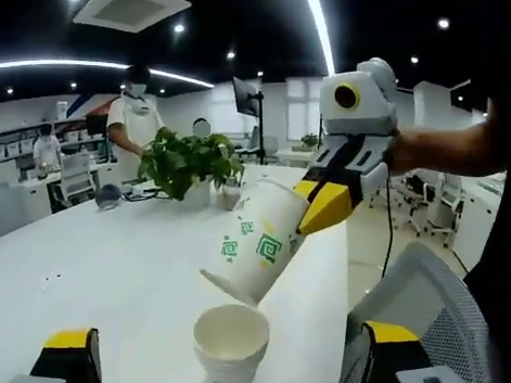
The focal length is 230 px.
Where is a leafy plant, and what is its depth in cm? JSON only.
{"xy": [176, 162], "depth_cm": 73.2}
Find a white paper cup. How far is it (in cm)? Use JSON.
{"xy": [260, 241], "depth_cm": 15.9}
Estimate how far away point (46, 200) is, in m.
2.06
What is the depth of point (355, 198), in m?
0.17
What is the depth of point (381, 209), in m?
3.22
